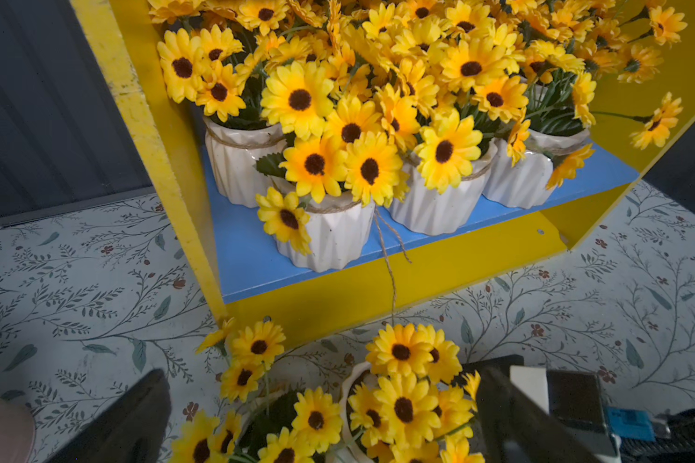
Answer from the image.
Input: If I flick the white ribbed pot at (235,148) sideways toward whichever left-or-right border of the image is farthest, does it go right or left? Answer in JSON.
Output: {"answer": "right"}
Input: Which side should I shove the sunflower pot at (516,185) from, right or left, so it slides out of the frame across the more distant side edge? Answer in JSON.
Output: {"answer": "right"}
